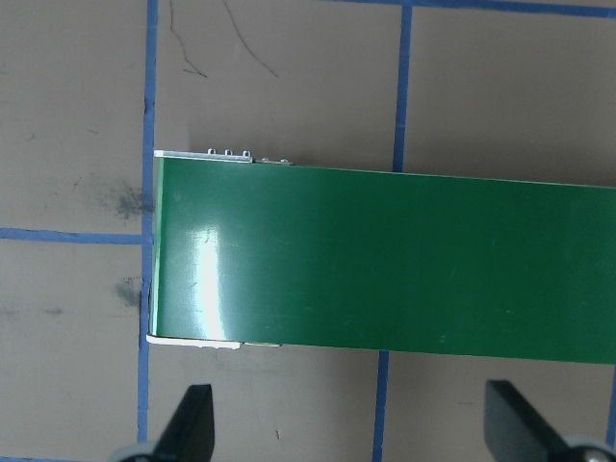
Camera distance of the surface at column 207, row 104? About 429 mm
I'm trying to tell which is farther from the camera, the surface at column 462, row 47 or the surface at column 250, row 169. The surface at column 462, row 47
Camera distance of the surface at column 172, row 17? About 423 mm
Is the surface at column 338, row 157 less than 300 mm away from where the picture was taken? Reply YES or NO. NO
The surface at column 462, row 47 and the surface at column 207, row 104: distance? About 251 mm
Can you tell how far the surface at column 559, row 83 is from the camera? About 431 mm
